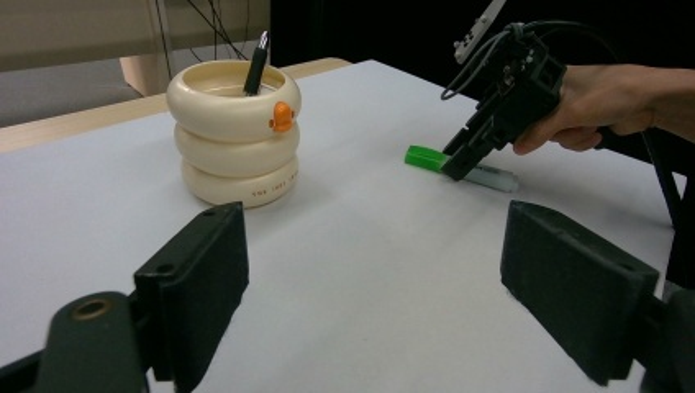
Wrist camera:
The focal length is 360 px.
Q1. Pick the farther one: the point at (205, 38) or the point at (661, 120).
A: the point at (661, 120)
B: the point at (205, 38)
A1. B

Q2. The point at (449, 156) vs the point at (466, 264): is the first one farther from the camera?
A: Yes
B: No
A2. A

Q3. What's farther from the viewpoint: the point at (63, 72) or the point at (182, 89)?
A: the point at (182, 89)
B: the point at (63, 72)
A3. B

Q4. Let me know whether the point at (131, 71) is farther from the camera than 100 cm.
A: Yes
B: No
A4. A

